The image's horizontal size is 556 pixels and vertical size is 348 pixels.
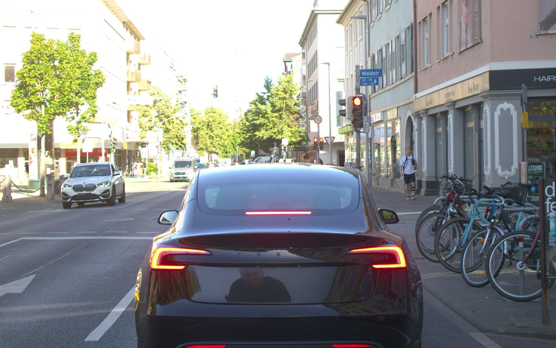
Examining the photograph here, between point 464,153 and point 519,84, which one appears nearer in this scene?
point 519,84

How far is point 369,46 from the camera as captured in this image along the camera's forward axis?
5987 centimetres

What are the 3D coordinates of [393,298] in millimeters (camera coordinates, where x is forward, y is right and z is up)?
(5860, 691, -749)

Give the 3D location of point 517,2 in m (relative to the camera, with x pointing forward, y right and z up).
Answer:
(27.08, 6.60, 4.55)

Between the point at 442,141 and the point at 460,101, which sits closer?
the point at 460,101

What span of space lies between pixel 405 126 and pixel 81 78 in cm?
1493

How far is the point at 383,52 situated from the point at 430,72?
1427 centimetres

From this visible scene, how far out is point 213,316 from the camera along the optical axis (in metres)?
5.71

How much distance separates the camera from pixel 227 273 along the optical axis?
5729 mm

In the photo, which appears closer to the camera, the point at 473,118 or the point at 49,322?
the point at 49,322

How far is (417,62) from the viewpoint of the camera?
41967 millimetres

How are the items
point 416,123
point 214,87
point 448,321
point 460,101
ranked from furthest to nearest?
point 214,87 → point 416,123 → point 460,101 → point 448,321

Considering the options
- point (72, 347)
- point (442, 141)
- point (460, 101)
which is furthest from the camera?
point (442, 141)

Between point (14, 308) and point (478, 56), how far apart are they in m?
22.2

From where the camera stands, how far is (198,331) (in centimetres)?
577

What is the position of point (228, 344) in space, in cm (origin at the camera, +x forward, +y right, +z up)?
(567, -27, -99)

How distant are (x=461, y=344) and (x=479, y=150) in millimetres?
24825

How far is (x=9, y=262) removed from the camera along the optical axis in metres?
14.9

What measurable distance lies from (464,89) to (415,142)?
11.4 m

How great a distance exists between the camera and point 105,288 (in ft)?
38.4

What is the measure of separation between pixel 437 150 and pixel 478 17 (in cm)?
849

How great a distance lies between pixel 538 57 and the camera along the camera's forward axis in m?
26.9

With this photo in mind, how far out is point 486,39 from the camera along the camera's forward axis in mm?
28777
